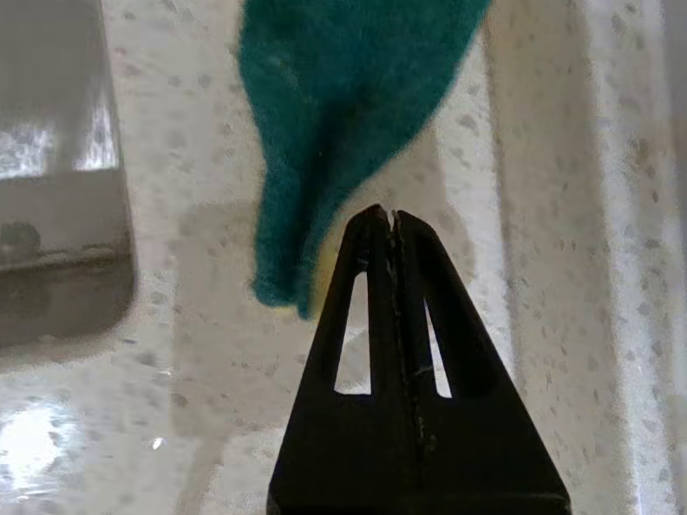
How far away from the viewer does the sponge at (343,111) sit, in centimetres? -> 13.8 cm
Is point (651,498) in excess of 6 cm from the lens? (Y/N) -> Y
Please tell me the depth of point (75,454) as seen from the camera. Answer in centimetres. -> 13.9 cm
Check: point (29,265) nearer than 30 cm to camera? (Y/N) -> Y
does the camera sit more than 5 cm from point (634,277)
(Y/N) -> Y
